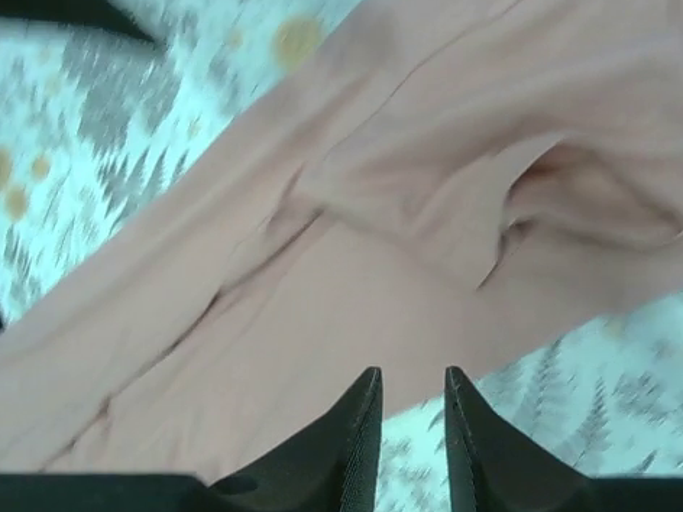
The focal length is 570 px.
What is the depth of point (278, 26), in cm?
37.2
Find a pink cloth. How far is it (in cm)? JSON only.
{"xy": [534, 143], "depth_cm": 28.2}
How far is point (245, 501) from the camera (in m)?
0.07
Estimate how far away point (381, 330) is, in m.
0.33
